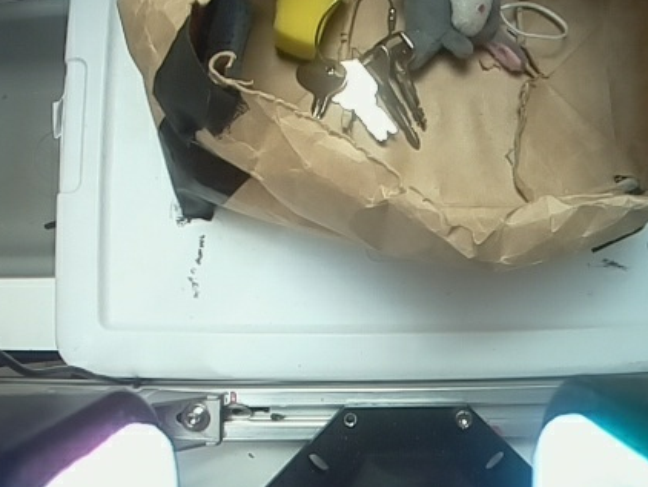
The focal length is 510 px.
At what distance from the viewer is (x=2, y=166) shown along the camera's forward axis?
0.304m

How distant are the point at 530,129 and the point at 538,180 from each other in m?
0.030

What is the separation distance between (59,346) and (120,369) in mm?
39

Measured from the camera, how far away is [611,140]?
0.938 ft

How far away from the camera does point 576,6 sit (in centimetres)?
29.3

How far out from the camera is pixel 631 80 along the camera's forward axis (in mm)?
282

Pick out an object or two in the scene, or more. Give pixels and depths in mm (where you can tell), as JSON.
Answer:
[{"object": "keys", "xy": [366, 88], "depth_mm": 293}, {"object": "paper basin", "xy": [481, 232]}]

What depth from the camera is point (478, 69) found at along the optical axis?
0.297 meters

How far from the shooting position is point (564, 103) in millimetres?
291

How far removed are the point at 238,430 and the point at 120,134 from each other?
0.604 feet

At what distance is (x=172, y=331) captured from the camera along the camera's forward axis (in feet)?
0.941

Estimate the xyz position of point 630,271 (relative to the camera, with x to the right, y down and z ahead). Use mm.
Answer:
(176, 16, 283)

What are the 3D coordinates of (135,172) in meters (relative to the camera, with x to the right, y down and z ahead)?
(-0.110, -0.041, 0.295)

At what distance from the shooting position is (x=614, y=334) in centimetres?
28.0

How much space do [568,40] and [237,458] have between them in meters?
0.311
